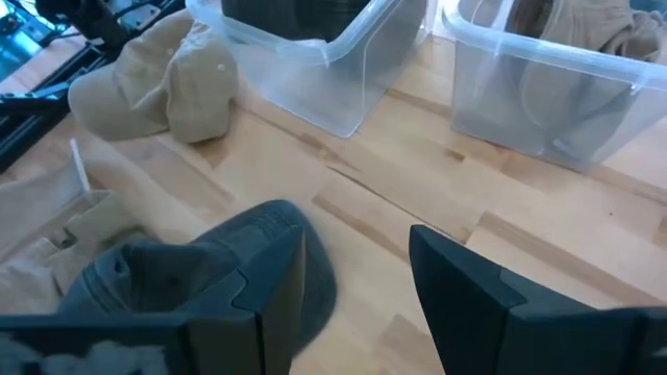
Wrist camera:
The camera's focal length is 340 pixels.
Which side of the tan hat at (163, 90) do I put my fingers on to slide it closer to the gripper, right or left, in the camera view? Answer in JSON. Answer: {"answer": "left"}
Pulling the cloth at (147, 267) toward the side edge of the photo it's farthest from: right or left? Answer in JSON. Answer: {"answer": "right"}
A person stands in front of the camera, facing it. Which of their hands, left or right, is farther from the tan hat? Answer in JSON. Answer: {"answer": "left"}
